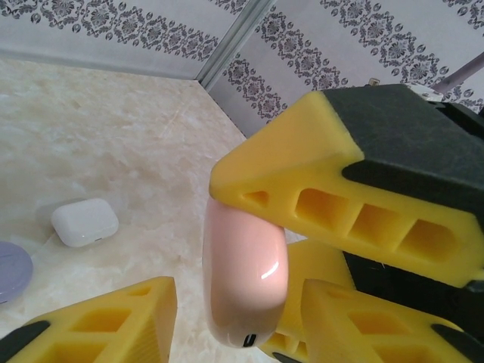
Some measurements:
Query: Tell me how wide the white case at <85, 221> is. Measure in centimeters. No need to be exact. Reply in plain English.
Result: The white case at <85, 221> is roughly 6 cm across.
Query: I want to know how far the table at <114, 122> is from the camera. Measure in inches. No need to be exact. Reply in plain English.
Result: Looking through the camera, the table at <114, 122> is about 17 in away.
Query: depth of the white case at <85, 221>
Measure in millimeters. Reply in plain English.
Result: The white case at <85, 221> lies at roughly 289 mm from the camera.
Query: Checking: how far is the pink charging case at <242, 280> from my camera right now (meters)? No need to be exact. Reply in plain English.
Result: Relative to the camera, the pink charging case at <242, 280> sits at a depth of 0.07 m.
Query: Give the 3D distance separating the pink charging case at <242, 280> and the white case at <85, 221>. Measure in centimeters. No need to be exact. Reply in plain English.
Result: From the pink charging case at <242, 280> to the white case at <85, 221> it is 26 cm.
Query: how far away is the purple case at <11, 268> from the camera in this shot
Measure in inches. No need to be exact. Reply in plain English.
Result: The purple case at <11, 268> has a depth from the camera of 9 in.
